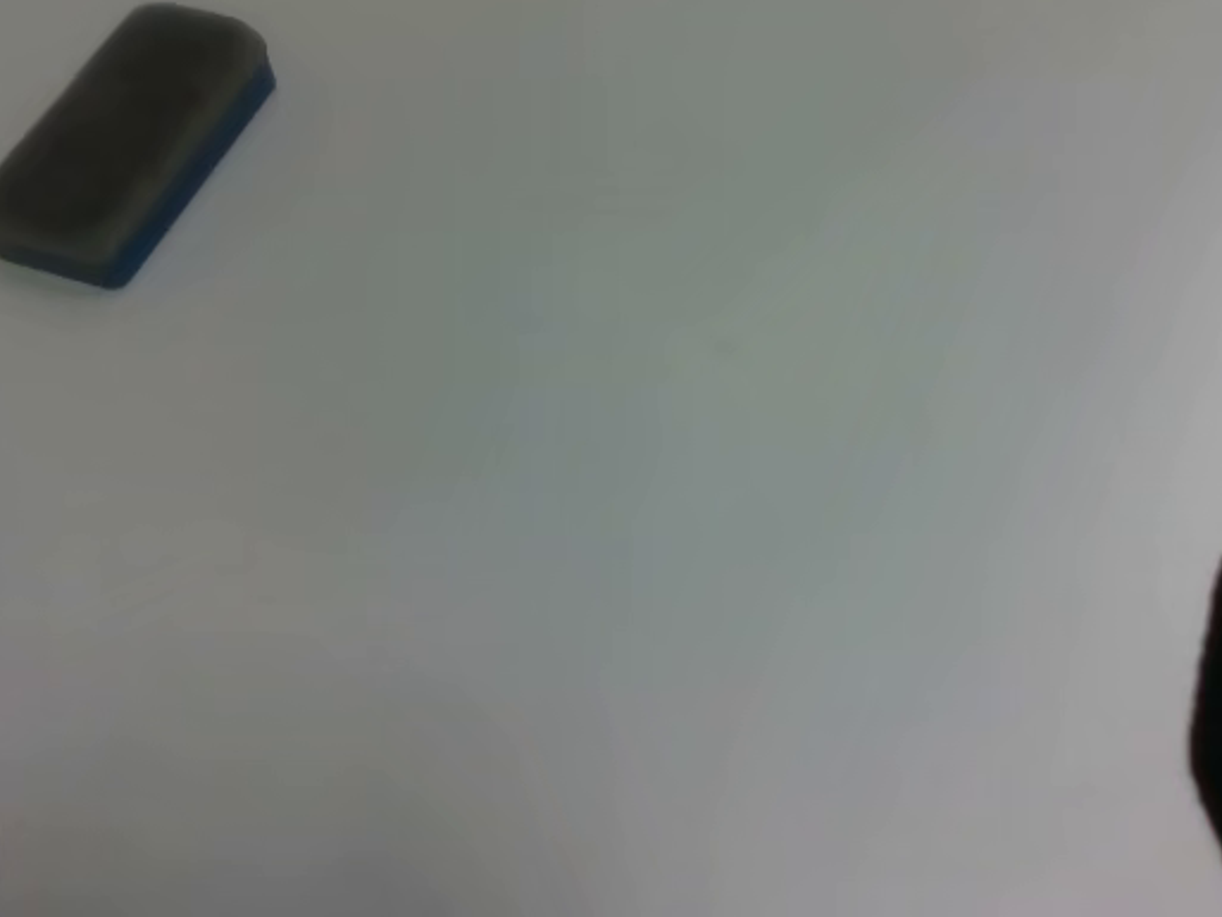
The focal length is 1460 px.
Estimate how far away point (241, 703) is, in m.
0.39
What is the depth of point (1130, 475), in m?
0.42
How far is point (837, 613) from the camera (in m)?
0.40
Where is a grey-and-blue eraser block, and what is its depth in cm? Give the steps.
Location: (117, 156)
Edge pixels: (30, 265), (228, 18)
Size in the image = √((228 - 30)² + (265 - 18)²) = 317 px
True size ≈ 11.1 cm
Distance from the camera = focal length · true size / size in the image = 1460 · 11.1 / 317 = 51.1 cm
